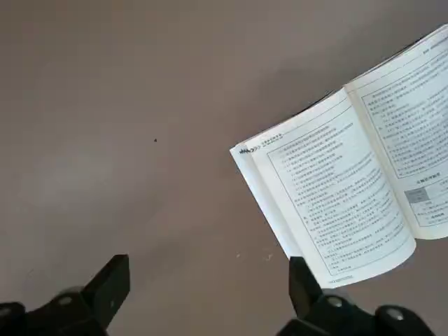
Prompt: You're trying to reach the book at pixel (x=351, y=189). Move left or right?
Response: right

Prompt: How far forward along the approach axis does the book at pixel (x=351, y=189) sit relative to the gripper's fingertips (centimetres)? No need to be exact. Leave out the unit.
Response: 18

